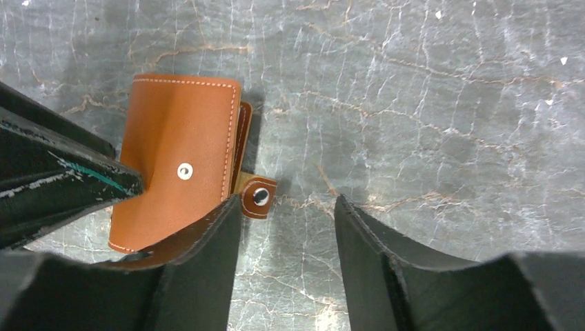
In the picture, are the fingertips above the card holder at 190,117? no
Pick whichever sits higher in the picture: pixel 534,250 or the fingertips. the fingertips
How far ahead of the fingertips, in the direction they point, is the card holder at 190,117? approx. 4.3 cm
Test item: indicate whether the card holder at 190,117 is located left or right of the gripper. left
